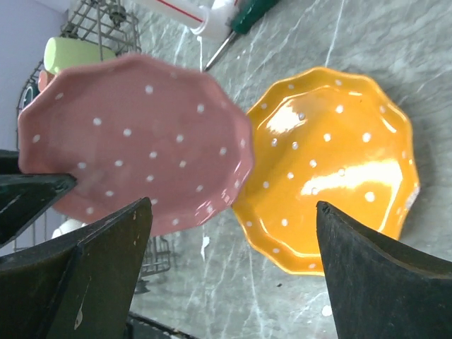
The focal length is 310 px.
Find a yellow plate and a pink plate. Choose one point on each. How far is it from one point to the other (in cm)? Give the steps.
Yellow plate: at (332, 143), depth ≈ 29.0 cm
Pink plate: at (135, 125), depth ≈ 25.9 cm
Difference across the image ≈ 17.6 cm
Depth difference = 29.0 - 25.9 = 3.1 cm
Distance = √(difference across the image² + depth difference²) = √(17.6² + 3.1²) = 17.9 cm
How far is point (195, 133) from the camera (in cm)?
27.4
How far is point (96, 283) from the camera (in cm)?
9.5
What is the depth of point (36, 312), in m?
0.068
